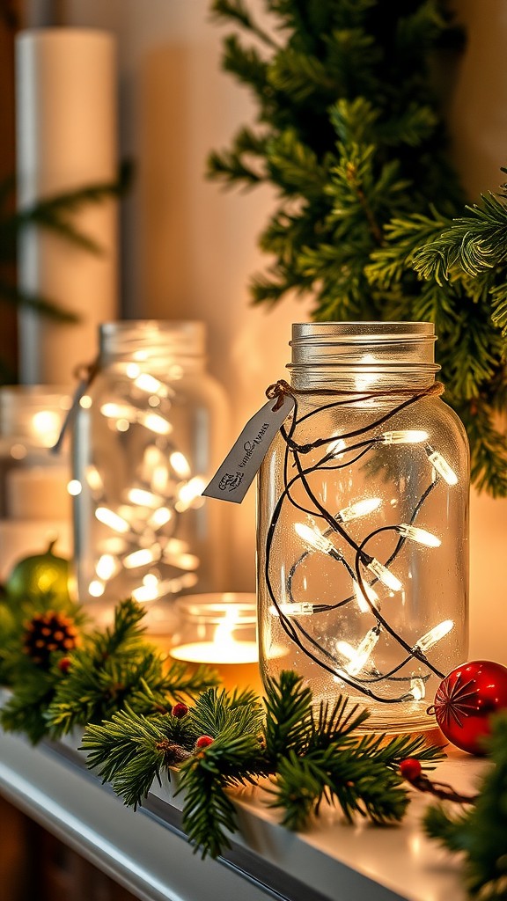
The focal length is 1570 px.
Any idea how wide the large glass jar with lights at pixel (366, 524) is? (in inches) A rough figure will do.
approx. 3 in
For a two-finger grasp, how wide is the pine cone? (in inches) A rough figure will do.
approx. 1 in
need width of the smaller glass jar with lights at pixel (147, 465)
(in inches) A rough figure will do.
approx. 3 in
Could you estimate how far the tea light candle at pixel (220, 637) is from the camera? (in inches) A rough figure will do.
approx. 31 in
I need the width of the green foliage sprig at pixel (258, 753). (in inches) A rough figure will do.
approx. 3 in
length the large glass jar with lights at pixel (366, 524) please
(in inches) A rough figure will do.
approx. 7 in
distance camera the green foliage sprig at pixel (258, 753)
(in inches) A rough figure will do.
approx. 24 in
What distance is there between the green foliage sprig at pixel (258, 753) and the large glass jar with lights at pixel (366, 524)? (in inches) A rough figure will do.
approx. 5 in
